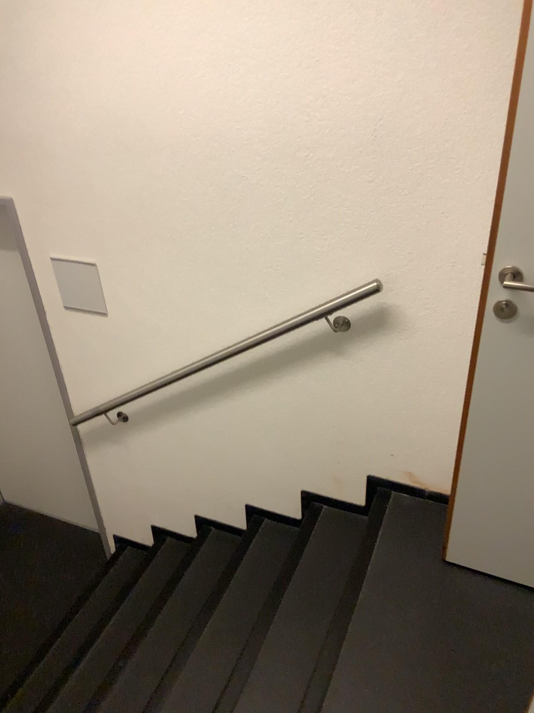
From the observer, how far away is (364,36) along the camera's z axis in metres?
1.49

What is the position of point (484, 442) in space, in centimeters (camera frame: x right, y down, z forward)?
(60, 26, 162)

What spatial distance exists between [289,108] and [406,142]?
1.12ft

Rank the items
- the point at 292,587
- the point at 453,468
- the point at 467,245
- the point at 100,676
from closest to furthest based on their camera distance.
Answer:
the point at 467,245
the point at 453,468
the point at 292,587
the point at 100,676

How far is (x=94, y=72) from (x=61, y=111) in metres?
0.21

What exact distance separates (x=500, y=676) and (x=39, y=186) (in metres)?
2.16

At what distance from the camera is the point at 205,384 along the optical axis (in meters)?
2.34

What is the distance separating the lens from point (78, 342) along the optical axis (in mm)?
2508

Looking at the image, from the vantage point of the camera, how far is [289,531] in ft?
8.13

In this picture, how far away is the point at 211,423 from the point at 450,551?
1.04 meters

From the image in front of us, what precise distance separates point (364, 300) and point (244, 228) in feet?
1.48

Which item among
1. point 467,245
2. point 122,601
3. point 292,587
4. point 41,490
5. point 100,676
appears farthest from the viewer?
point 41,490

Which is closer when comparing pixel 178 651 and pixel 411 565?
pixel 411 565

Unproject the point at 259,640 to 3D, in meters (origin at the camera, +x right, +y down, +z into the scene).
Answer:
(-0.02, 0.99, 2.01)

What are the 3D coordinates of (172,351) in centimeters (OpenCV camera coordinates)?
(-36, 1, 231)

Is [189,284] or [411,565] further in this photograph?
[189,284]

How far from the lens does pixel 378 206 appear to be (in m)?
1.70

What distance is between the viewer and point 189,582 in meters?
2.49

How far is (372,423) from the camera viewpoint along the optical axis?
2.10 metres

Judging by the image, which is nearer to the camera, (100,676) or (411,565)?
(411,565)

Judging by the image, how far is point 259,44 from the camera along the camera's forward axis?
1605mm

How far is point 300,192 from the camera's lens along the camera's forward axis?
177 cm

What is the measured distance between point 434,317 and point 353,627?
95 centimetres
